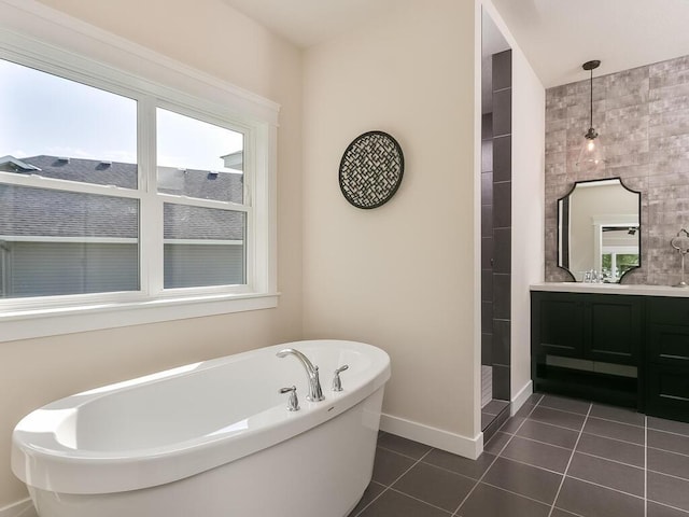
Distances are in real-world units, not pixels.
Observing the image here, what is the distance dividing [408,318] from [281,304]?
3.16 ft

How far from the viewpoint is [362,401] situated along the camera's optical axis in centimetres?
167

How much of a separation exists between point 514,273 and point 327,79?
199 centimetres

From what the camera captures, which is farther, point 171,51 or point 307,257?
point 307,257

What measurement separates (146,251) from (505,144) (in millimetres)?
2517

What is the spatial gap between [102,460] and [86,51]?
5.91 ft

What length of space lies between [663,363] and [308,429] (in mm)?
2740

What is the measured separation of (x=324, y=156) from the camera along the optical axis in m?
2.87

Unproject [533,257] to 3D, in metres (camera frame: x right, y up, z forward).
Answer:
(1.65, 0.00, 3.36)

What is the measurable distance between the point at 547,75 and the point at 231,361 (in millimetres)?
3451

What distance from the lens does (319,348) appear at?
2.35 metres

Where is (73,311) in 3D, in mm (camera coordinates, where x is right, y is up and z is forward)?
(-1234, -243, 1753)

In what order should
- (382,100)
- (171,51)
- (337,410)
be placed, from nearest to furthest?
(337,410)
(171,51)
(382,100)

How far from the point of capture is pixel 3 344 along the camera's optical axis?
1.57 m

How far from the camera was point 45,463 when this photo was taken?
1.03m

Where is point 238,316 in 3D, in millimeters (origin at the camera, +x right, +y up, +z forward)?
(-699, -380, 2535)

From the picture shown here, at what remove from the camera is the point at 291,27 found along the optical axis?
8.77 ft

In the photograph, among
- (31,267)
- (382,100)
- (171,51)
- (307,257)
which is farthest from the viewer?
(307,257)

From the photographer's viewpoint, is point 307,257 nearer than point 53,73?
No

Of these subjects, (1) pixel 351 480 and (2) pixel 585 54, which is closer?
(1) pixel 351 480

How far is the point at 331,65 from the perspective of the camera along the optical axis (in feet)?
9.25

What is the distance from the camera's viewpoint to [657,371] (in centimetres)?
274

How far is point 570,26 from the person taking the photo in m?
2.61
